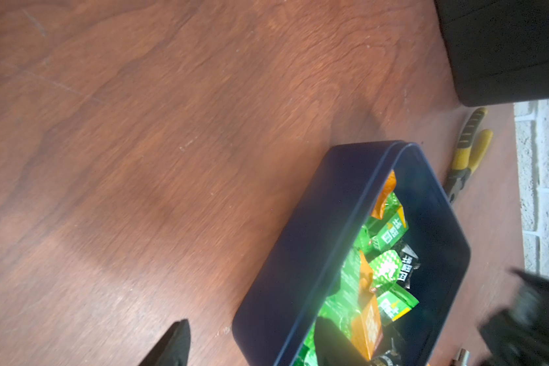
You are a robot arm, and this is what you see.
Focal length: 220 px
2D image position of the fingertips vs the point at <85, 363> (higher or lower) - higher
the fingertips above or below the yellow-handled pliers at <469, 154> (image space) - below
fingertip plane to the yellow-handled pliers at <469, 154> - 246 mm
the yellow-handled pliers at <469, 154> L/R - right
